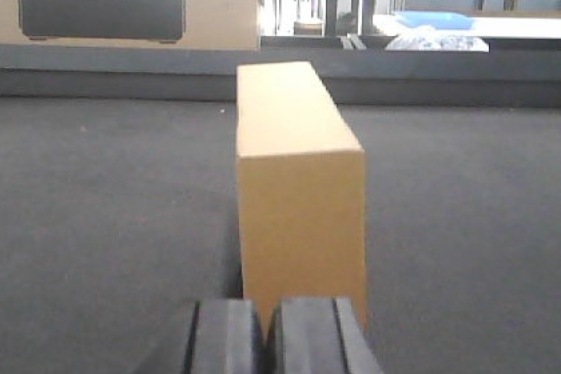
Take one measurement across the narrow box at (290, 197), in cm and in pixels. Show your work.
True size ≈ 5.5 cm
Edges: (238, 198), (365, 196)
Apparent size = √((365 - 238)² + (198 - 196)²) = 127 px
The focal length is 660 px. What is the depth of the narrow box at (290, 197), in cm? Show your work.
Distance from the camera = focal length · true size / apparent size = 660 · 5.5 / 127 = 28.6 cm
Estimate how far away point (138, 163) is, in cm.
72.6
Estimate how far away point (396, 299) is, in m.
0.455
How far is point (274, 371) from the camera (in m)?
0.096
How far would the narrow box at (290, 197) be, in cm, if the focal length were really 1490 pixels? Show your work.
Distance from the camera = focal length · true size / apparent size = 1490 · 5.5 / 127 = 64.5 cm
